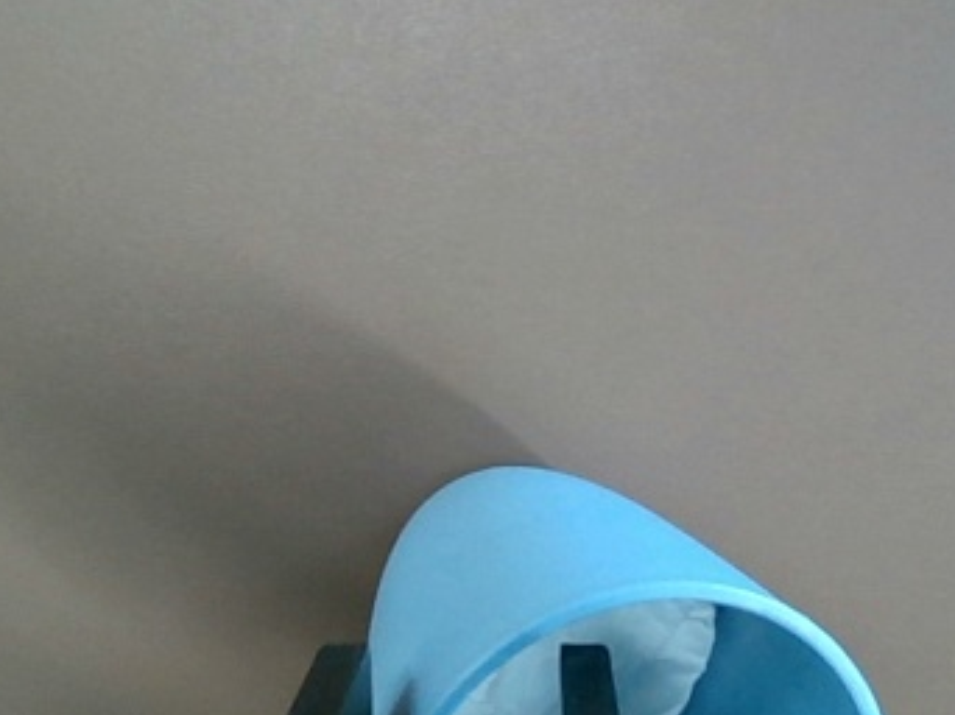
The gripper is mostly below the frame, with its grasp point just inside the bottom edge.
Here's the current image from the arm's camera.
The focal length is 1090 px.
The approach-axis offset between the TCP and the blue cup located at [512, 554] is 0.6 in.
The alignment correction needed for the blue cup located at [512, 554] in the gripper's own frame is 0.3 in right and 0.8 in up.
